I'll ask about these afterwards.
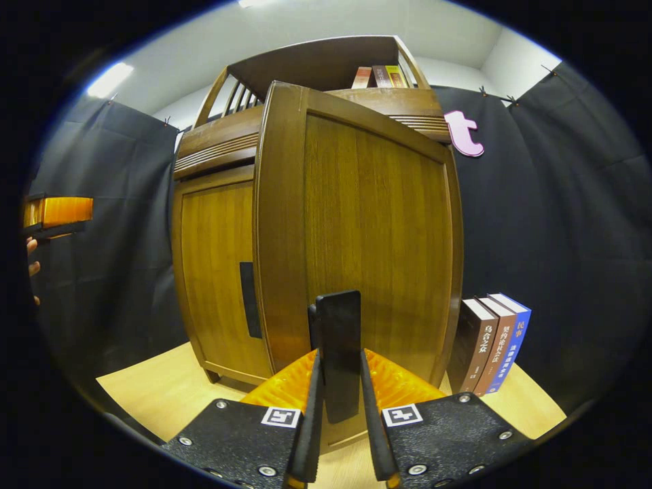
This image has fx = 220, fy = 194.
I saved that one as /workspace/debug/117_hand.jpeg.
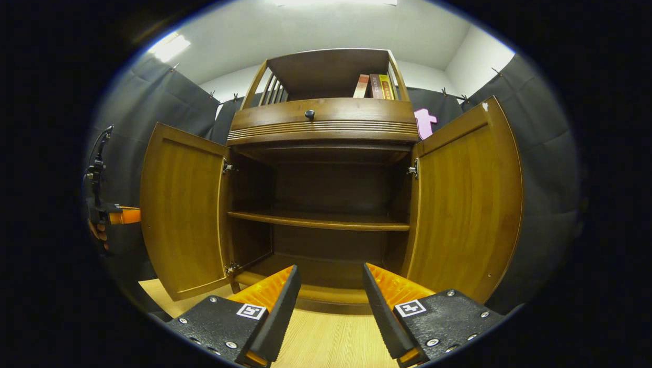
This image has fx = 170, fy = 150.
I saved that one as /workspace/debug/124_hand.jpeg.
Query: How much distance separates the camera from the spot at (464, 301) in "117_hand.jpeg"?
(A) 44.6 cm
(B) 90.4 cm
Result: A
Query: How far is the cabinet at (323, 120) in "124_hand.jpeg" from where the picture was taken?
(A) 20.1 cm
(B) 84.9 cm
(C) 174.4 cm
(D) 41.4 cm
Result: D
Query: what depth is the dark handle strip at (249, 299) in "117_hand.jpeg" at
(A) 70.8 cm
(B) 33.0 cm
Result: B
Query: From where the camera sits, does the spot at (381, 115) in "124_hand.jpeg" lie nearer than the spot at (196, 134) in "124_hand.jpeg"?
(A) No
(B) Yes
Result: B
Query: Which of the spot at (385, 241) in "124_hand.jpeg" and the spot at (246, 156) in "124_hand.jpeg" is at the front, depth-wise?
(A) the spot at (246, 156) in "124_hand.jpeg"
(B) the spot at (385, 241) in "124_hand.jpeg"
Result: A
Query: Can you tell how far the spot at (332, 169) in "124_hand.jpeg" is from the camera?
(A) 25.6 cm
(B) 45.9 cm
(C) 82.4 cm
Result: C
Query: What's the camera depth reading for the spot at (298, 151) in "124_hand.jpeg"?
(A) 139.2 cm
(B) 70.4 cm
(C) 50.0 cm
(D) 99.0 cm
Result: C
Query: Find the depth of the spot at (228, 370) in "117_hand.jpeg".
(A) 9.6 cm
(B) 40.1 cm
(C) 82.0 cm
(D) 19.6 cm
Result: B
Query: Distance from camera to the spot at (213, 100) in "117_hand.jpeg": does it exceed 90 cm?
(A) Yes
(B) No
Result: B
